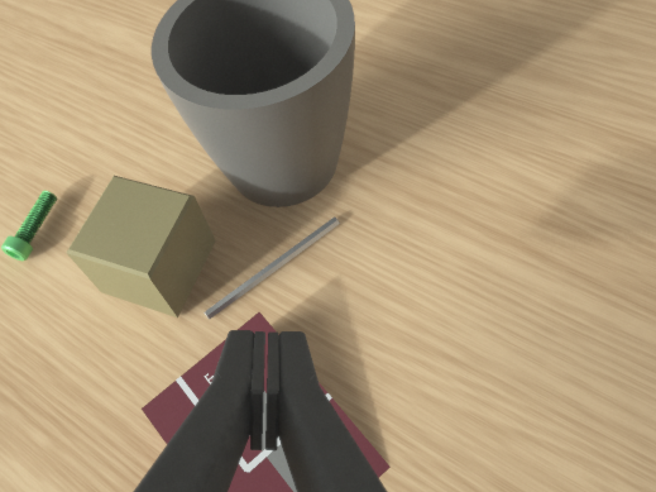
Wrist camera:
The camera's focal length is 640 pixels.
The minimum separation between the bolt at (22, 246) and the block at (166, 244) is 3.1 cm.
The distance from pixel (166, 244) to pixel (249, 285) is 3.2 cm.
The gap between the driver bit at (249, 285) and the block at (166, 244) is 0.7 cm.
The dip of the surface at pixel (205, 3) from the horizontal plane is 86 degrees.
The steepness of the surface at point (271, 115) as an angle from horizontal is 87 degrees.
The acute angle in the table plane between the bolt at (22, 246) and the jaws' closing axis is 71 degrees.
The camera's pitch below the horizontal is 60 degrees.
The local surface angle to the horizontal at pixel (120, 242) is 0 degrees.
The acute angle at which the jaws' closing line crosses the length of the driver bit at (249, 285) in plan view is 37 degrees.
